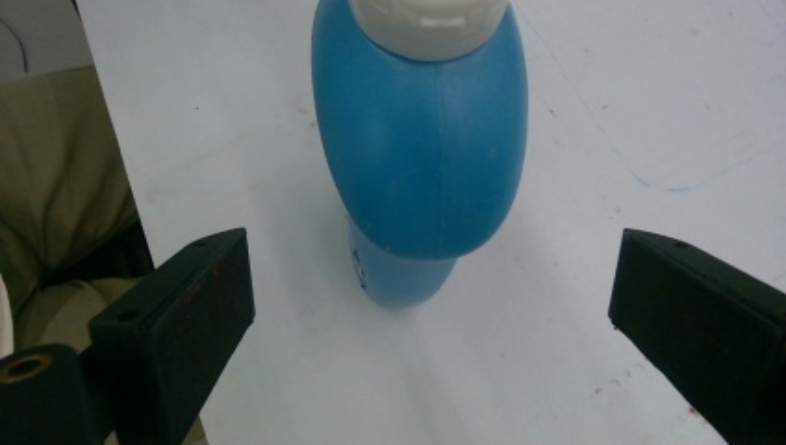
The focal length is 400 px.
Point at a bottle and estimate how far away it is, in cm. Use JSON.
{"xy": [418, 73], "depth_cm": 8.0}
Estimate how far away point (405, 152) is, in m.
0.085
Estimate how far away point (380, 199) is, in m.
0.090
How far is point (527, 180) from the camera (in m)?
0.263
